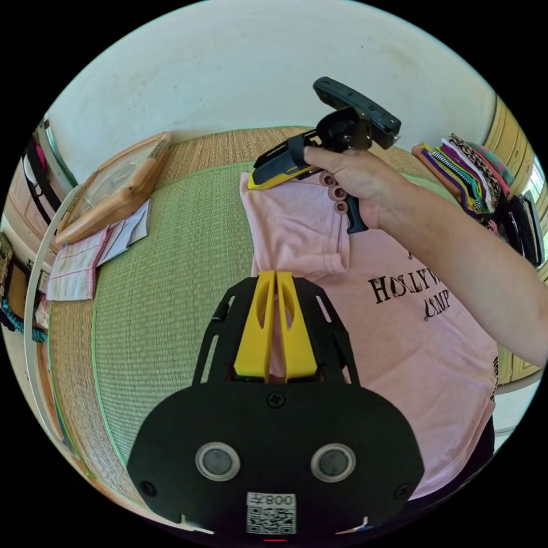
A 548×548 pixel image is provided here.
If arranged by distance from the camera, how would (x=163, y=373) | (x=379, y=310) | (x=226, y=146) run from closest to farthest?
(x=163, y=373), (x=379, y=310), (x=226, y=146)

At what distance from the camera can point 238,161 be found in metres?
0.354

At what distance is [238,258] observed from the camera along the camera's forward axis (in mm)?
243

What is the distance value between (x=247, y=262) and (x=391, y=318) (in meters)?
0.242

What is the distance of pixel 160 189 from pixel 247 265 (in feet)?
1.130

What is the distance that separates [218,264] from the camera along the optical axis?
0.782ft

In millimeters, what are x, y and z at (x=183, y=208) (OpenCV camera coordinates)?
(-195, -146, 283)

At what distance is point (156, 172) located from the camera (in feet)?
0.963

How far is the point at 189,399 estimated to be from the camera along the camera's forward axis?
4.4cm

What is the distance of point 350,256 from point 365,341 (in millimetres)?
137

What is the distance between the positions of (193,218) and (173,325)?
0.642 feet

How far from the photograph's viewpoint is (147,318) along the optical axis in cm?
19.7

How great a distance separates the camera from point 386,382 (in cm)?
17.3

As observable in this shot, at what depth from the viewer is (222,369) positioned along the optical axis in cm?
6.0

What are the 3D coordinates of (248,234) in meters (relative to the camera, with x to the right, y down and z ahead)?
(-0.049, -0.073, 0.261)

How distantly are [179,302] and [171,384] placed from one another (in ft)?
0.396

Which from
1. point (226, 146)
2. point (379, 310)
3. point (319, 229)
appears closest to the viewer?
point (379, 310)

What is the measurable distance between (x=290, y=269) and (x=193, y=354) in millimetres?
181

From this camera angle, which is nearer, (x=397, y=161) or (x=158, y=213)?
(x=158, y=213)

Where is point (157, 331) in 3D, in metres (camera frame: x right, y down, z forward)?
(-0.178, 0.078, 0.192)

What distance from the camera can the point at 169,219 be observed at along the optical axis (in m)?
0.273

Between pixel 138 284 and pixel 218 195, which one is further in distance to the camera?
pixel 218 195

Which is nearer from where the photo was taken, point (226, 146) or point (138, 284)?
point (138, 284)
